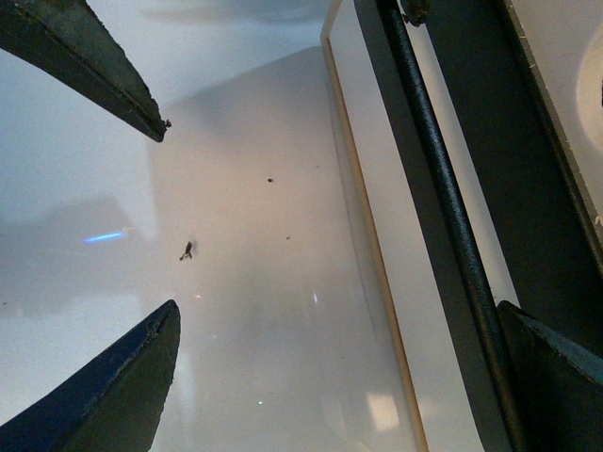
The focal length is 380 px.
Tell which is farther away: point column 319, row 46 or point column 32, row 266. Point column 319, row 46
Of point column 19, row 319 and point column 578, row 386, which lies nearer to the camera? Point column 578, row 386
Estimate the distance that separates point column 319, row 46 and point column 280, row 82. About 4.9 centimetres
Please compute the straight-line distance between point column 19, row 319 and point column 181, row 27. About 22.7 centimetres
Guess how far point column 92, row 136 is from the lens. About 24.9 centimetres
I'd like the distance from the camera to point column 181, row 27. About 28.0 centimetres
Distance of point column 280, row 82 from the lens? About 28.4 centimetres
